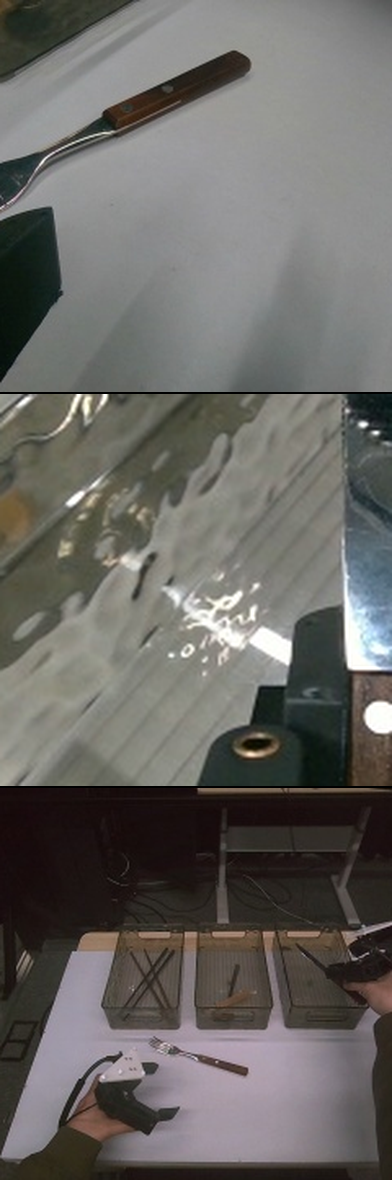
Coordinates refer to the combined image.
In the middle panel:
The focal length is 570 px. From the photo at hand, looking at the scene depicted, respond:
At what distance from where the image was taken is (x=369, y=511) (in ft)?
0.331

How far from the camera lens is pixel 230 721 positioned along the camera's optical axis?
192 mm

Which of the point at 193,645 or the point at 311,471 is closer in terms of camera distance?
the point at 193,645

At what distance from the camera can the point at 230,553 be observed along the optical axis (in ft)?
0.734

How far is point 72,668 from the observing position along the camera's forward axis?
0.185 m

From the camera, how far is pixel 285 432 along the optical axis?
216mm

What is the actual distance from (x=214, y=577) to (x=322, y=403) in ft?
0.273

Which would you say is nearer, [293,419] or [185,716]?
[185,716]

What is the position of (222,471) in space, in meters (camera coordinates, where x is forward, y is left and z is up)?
(0.196, -0.010, 0.040)

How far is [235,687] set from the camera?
197mm

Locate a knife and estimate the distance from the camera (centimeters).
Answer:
(377,561), 9.4 centimeters

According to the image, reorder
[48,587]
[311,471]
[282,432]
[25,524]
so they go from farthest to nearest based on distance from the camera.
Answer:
1. [311,471]
2. [282,432]
3. [25,524]
4. [48,587]

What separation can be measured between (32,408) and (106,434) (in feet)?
0.098

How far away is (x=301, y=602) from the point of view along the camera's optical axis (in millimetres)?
206

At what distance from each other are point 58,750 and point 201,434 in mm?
112

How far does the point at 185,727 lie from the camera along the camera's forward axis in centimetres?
19.5

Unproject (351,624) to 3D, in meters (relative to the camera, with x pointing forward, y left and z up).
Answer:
(0.090, -0.025, -0.006)

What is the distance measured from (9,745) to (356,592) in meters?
0.126
